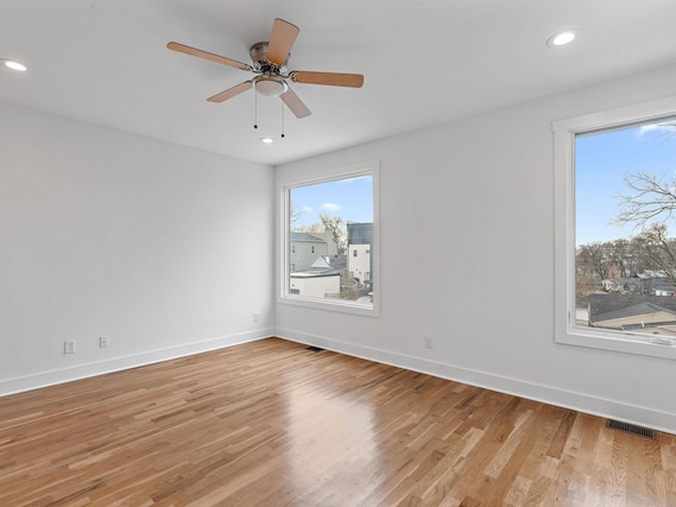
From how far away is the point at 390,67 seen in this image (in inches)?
104

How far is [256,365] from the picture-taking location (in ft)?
13.6

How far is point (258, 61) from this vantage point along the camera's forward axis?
7.79 ft

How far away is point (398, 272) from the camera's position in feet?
13.6

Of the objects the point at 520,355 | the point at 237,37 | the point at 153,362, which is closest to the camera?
the point at 237,37

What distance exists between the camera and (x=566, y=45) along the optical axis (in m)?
2.37

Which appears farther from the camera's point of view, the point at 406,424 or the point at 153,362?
the point at 153,362

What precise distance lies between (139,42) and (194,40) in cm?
36

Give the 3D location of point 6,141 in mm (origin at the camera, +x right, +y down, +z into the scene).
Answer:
(-3058, -1030, 3237)

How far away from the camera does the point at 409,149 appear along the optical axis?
4.03 meters

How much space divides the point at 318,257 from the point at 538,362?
10.1 feet

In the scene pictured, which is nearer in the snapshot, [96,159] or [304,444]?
[304,444]

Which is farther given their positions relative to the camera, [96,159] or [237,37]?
[96,159]

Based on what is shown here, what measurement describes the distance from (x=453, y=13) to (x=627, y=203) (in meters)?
2.11

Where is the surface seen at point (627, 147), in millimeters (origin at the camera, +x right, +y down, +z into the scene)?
(2342, -854, 2898)

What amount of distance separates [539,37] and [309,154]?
319 cm

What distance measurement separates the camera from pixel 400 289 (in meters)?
4.11

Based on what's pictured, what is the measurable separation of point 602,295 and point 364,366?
2.41 metres

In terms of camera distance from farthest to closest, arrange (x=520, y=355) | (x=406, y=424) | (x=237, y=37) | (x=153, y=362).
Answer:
(x=153, y=362) → (x=520, y=355) → (x=406, y=424) → (x=237, y=37)

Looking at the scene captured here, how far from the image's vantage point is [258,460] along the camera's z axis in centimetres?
225

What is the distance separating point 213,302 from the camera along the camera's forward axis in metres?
4.85

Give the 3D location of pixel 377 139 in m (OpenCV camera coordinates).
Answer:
(0.47, -1.38, 4.30)

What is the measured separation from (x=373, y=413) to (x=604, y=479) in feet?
4.92
